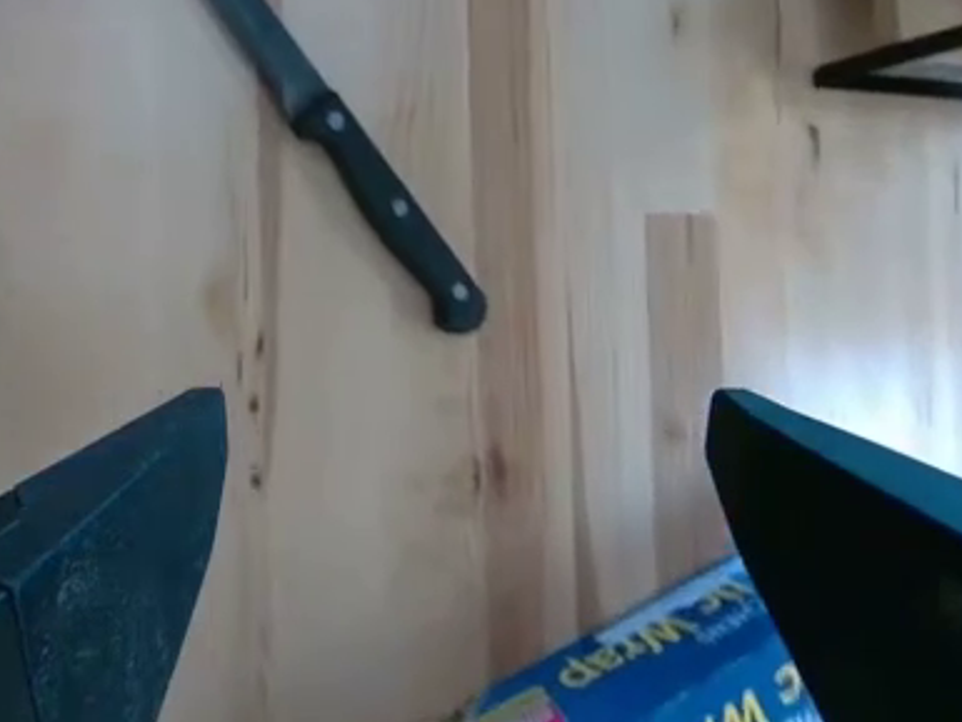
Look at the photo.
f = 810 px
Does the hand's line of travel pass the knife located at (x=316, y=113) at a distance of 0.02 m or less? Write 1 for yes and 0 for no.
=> 0
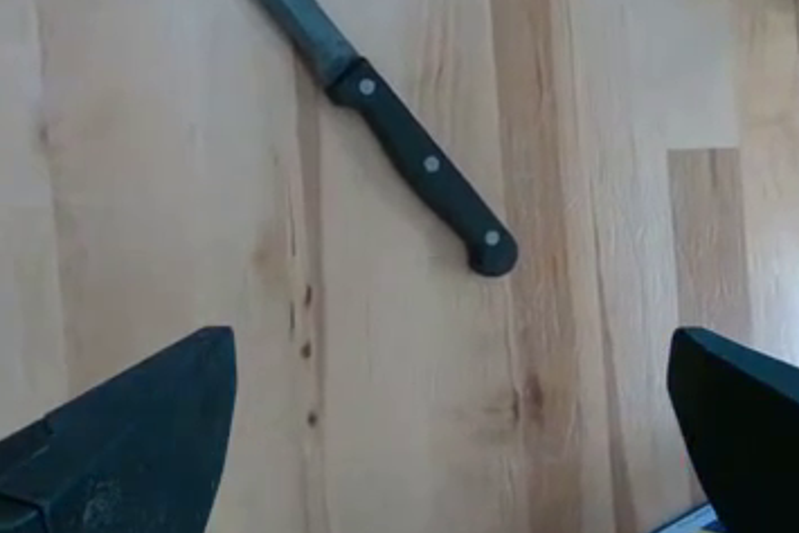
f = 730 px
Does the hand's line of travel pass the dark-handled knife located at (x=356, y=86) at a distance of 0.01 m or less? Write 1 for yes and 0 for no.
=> 0
